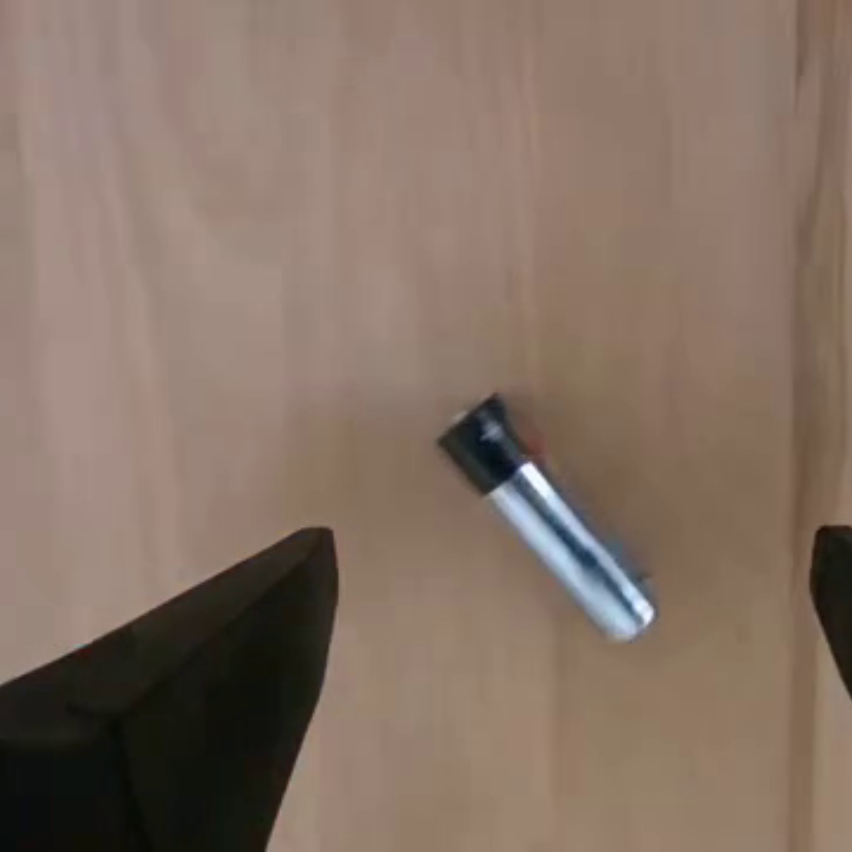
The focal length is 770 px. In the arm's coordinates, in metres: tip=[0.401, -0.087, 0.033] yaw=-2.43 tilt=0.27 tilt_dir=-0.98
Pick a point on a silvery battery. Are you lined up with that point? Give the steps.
Silvery battery: at (547, 519)
Where the gripper would land: (568, 530)
Offset right in the image: about -0.004 m
Offset up in the image: about 0.002 m
Image right, in the arm's axes = (cos(yaw), sin(yaw)) = (cos(-2.43), sin(-2.43)) = (-0.757, -0.653)
Image up, in the arm's axes = (-sin(yaw), cos(yaw)) = (0.653, -0.757)
Move = offset right * image right + offset up * image up = -0.004 * (-0.757, -0.653) + 0.002 * (0.653, -0.757) = (0.004, 0.001) m
Target = tip + move = (0.401, -0.087) + (0.004, 0.001) = (0.405, -0.086) m
Length of the move = sqrt(0.004^2 + 0.001^2) = 0.004 m
Lined up (within 0.02 m)? 0.004 < 0.02, so yes
